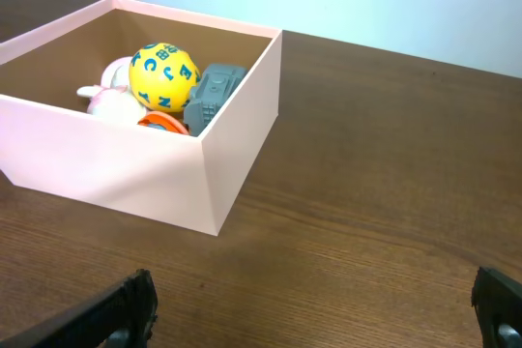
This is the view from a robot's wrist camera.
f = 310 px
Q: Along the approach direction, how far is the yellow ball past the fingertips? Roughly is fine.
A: 9 inches
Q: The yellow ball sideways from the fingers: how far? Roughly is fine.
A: 5 inches left
